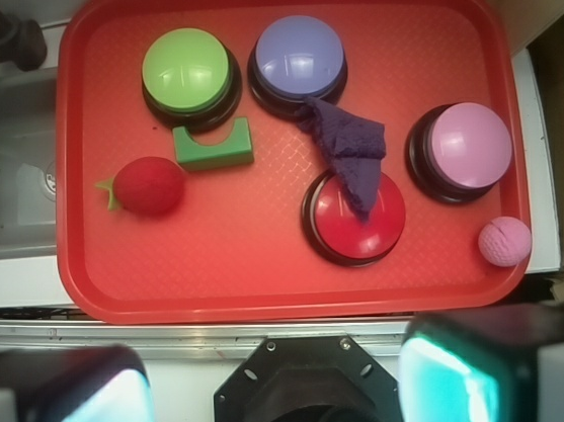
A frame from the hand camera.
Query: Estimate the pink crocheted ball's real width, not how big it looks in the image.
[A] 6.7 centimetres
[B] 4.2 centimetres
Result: B
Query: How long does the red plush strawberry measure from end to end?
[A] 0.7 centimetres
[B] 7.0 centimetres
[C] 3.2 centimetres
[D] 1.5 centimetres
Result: B
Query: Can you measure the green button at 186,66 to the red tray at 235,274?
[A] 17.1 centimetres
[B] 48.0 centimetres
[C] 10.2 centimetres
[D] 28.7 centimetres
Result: A
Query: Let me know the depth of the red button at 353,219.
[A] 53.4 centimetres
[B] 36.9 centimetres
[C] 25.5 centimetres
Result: C
